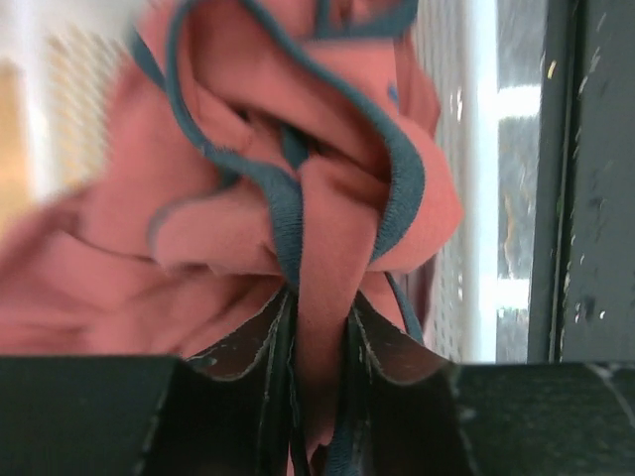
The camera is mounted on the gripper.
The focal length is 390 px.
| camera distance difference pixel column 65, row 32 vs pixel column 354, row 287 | 13 centimetres. |
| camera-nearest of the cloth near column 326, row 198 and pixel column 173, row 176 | The cloth near column 326, row 198. |
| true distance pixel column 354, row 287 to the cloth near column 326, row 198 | 3 centimetres. |
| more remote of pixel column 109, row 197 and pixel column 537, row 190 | Pixel column 537, row 190. |
